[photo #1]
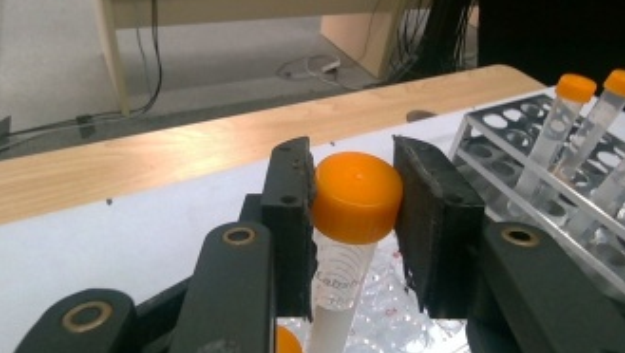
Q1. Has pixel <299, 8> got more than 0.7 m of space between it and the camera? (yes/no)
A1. Yes.

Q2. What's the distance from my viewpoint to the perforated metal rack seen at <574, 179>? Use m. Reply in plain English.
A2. Looking through the camera, the perforated metal rack seen at <574, 179> is about 0.275 m away.

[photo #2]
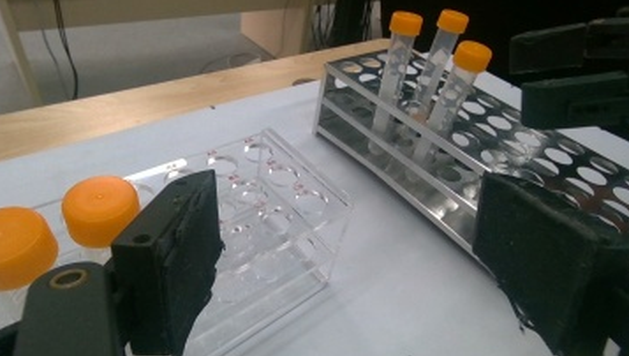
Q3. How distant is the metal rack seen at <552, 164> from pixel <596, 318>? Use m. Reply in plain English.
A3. The straight-line distance between pixel <596, 318> and the metal rack seen at <552, 164> is 0.216 m.

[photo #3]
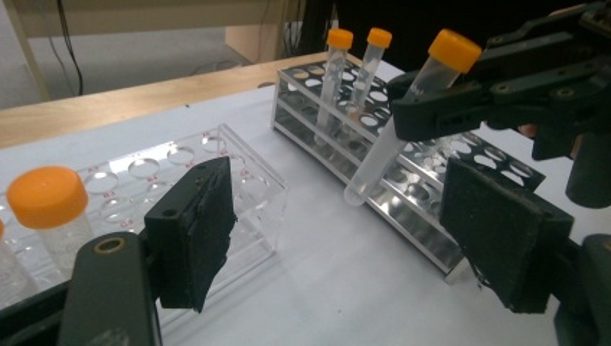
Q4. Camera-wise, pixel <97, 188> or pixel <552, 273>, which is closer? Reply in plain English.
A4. Between pixel <97, 188> and pixel <552, 273>, the one that comes first in depth is pixel <552, 273>.

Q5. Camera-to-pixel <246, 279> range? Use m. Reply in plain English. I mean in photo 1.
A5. Looking through the camera, pixel <246, 279> is about 0.060 m away.

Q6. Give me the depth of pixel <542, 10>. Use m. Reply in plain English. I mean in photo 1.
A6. The depth of pixel <542, 10> is 1.214 m.

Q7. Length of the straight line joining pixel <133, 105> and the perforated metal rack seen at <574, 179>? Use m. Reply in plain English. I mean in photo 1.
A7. A straight line from pixel <133, 105> to the perforated metal rack seen at <574, 179> would be 1.627 m long.

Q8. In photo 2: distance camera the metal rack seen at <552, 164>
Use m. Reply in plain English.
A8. The depth of the metal rack seen at <552, 164> is 0.255 m.

